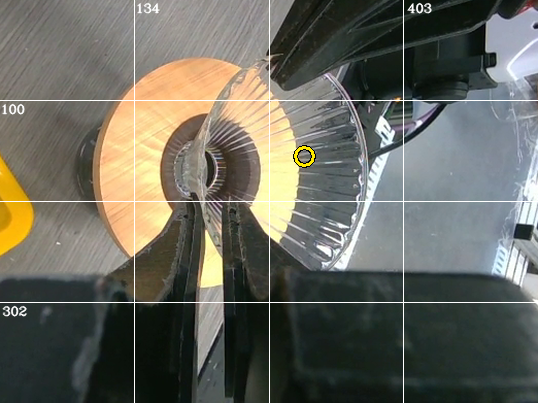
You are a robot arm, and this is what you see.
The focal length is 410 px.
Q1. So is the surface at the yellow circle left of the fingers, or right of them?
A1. right

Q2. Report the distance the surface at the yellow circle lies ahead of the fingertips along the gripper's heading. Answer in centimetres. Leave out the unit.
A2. 5.3

